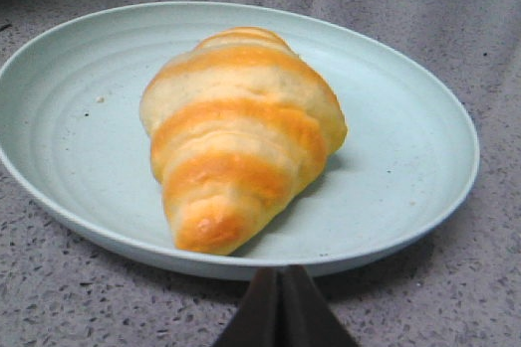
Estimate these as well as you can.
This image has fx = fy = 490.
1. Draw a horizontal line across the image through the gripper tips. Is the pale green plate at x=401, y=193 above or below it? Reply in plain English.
The pale green plate at x=401, y=193 appears above the gripper tips in the image.
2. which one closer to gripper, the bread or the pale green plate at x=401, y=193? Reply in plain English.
It's the bread that's closer.
